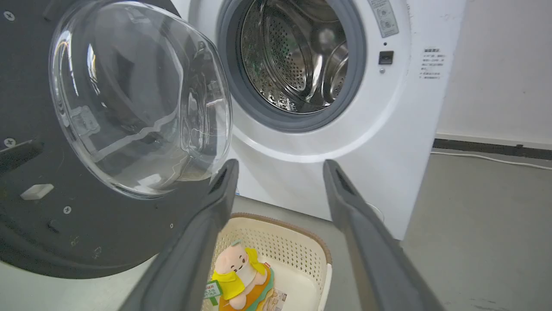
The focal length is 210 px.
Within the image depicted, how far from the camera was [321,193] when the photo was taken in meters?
0.581

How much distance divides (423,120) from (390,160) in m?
0.103

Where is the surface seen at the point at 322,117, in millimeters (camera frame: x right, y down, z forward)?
(106, -79, 473)

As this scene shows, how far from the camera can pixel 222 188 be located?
91mm

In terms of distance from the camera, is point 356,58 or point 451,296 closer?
point 356,58

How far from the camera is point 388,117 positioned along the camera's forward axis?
0.394 m

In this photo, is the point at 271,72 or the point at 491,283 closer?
the point at 491,283

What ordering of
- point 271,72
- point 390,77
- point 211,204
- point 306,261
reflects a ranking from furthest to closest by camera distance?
1. point 271,72
2. point 306,261
3. point 390,77
4. point 211,204

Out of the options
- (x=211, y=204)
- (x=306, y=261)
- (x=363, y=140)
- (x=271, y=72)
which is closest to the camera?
(x=211, y=204)

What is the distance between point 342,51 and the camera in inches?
28.06

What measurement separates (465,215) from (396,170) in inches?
15.05

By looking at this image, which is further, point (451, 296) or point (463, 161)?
point (463, 161)

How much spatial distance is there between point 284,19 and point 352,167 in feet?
1.791

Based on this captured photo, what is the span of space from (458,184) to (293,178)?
1.948ft

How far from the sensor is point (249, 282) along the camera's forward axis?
44.5 cm

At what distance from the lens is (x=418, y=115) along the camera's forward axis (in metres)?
0.369

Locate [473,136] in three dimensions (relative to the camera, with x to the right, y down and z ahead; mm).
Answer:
(781, -64, 802)

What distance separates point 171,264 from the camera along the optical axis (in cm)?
6.2

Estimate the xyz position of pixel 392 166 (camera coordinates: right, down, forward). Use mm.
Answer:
(249, 30, 445)

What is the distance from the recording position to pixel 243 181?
0.706 meters

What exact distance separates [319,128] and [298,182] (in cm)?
17.9

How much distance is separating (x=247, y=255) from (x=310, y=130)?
32.3 cm

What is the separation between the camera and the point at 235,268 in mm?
438
